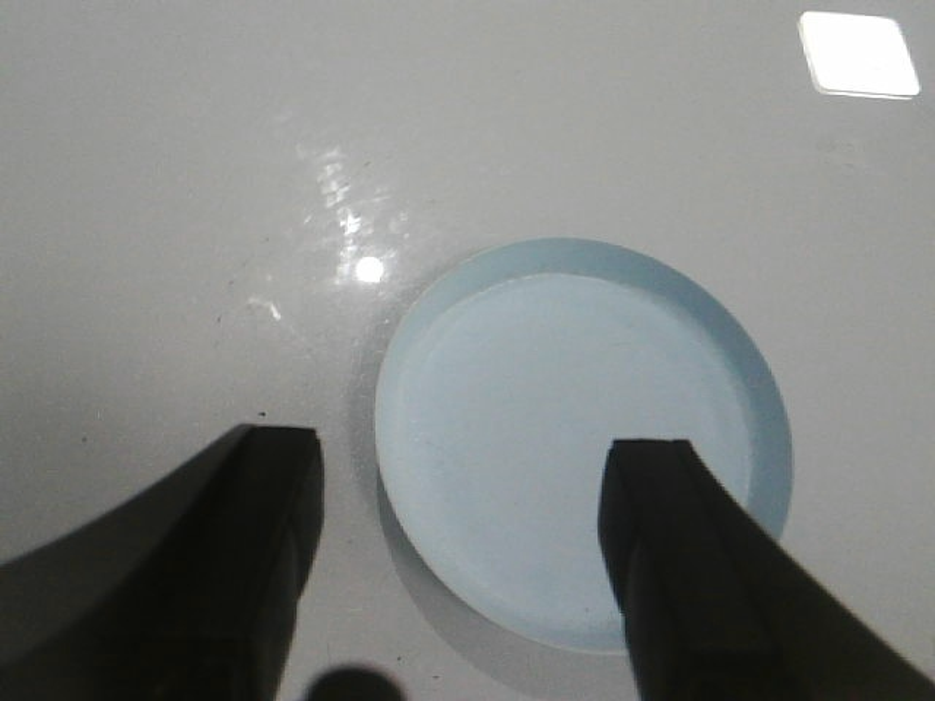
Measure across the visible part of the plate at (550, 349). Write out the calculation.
Real span ≈ 18.4 cm
Edge pixels: (417, 547), (731, 317)
Span in pixels = √((731 − 417)² + (547 − 317)²) = 389 px
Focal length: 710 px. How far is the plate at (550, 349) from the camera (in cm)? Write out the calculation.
Distance = focal length × real span ÷ span in pixels = 710 × 18.4 ÷ 389 = 33.6 cm
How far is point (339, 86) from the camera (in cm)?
41.4
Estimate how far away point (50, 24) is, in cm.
41.8
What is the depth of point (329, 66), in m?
0.421
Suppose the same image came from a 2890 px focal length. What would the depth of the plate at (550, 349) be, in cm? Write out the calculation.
Distance = focal length × real span ÷ span in pixels = 2890 × 18.4 ÷ 389 = 136.7 cm
